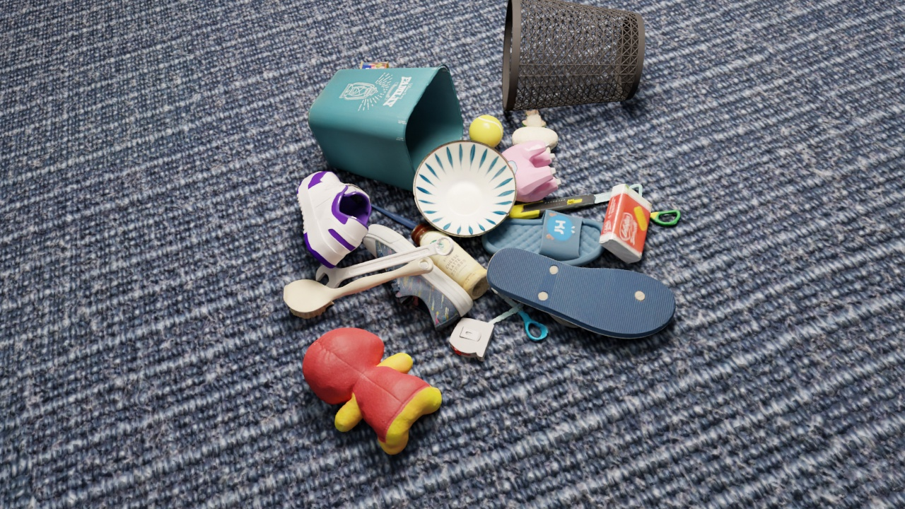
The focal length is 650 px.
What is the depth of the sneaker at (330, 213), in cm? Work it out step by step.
Edge pixels: (330, 171), (330, 267)
Physical size parallel to the image plane ~ 16.6 cm
Size in pixels = 267 - 171 = 96 px
Distance = focal length * physical size / size in pixels = 650 * 16.6 / 96 = 112.4 cm
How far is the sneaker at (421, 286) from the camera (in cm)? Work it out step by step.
Edge pixels: (371, 224), (446, 327)
Physical size parallel to the image plane ~ 20.8 cm
Size in pixels = sqrt((446 - 371)**2 + (327 - 224)**2) = 127 px
Distance = focal length * physical size / size in pixels = 650 * 20.8 / 127 = 106.5 cm
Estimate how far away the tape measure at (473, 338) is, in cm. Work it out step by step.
Edge pixels: (451, 333), (489, 343)
Physical size parallel to the image plane ~ 6.1 cm
Size in pixels = sqrt((489 - 451)**2 + (343 - 333)**2) = 39 px
Distance = focal length * physical size / size in pixels = 650 * 6.1 / 39 = 101.7 cm
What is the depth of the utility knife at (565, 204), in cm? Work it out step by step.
Edge pixels: (509, 214), (609, 198)
Physical size parallel to the image plane ~ 18.1 cm
Size in pixels = sqrt((609 - 509)**2 + (214 - 198)**2) = 101 px
Distance = focal length * physical size / size in pixels = 650 * 18.1 / 101 = 116.5 cm
